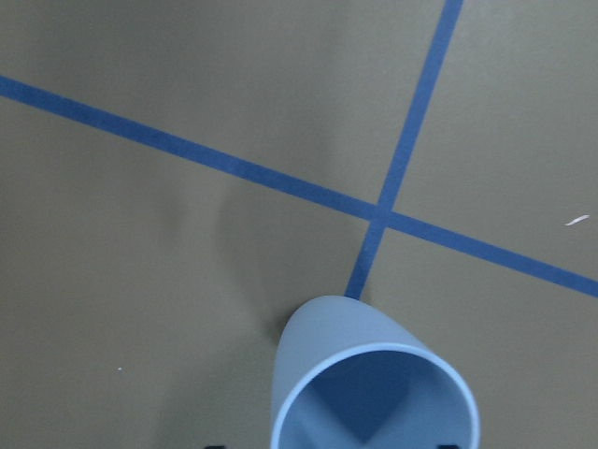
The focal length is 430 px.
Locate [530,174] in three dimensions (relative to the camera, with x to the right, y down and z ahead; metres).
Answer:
(0.139, -0.032, 0.262)

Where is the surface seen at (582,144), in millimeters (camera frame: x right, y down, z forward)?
(172, -50, 263)

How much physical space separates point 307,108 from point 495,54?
113 mm

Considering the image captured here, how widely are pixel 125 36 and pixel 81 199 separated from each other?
3.55 inches

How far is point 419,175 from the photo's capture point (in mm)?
255

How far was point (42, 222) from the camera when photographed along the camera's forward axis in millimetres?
237

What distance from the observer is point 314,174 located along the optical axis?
24.9 centimetres

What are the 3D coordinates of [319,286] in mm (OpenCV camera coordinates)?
(12, 35, 258)

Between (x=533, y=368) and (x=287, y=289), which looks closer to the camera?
(x=287, y=289)

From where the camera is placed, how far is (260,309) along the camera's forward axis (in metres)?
0.26

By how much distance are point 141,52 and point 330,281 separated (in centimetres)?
16.4

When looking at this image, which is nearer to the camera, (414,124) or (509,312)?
(414,124)

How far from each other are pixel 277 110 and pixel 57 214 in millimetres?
134

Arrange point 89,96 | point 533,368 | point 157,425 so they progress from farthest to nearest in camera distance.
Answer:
point 533,368, point 157,425, point 89,96

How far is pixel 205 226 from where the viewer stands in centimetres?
24.7

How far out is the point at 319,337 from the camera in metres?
0.18

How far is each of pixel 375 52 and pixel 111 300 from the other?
204mm

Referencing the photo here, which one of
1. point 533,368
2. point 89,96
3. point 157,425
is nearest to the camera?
point 89,96

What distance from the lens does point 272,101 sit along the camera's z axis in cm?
24.1

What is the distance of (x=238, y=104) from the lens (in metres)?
0.24

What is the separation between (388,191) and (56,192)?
185mm

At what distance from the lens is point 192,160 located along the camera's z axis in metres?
0.24
